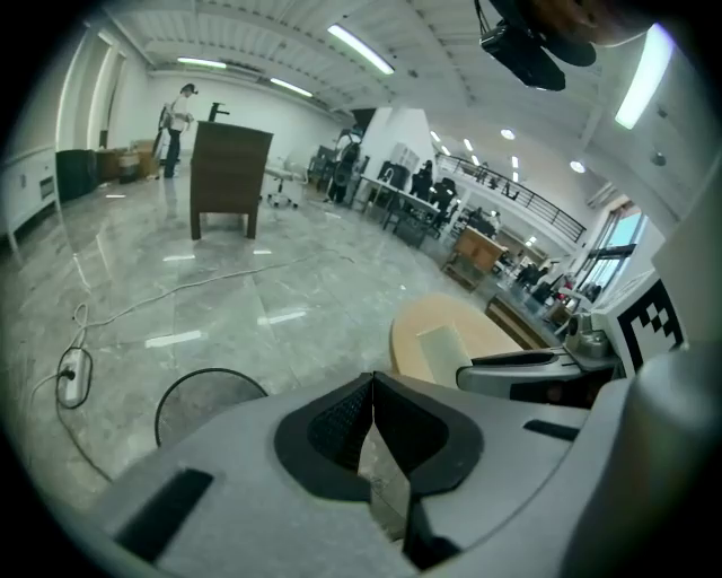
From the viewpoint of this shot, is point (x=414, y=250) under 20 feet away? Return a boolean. True
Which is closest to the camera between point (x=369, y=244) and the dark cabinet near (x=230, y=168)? The dark cabinet near (x=230, y=168)
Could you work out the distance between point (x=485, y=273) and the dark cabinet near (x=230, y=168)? 9.6 feet
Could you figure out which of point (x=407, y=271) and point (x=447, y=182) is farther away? Point (x=447, y=182)
